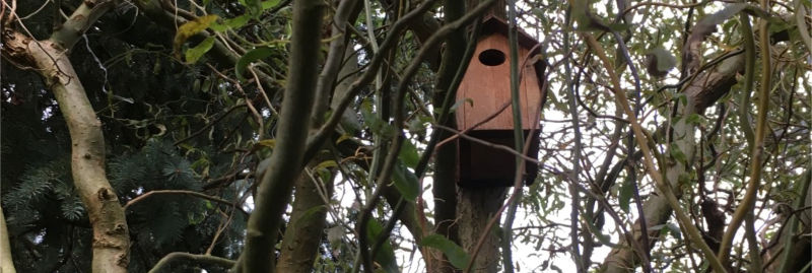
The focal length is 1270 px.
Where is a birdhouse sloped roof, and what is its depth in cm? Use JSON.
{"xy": [503, 28], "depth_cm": 210.5}
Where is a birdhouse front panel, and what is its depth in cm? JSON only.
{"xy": [495, 87], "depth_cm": 205.6}
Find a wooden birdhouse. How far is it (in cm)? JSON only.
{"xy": [490, 104], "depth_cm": 203.0}
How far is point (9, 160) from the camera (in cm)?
237.2
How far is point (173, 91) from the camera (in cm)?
270.0
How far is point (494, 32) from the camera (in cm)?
210.4
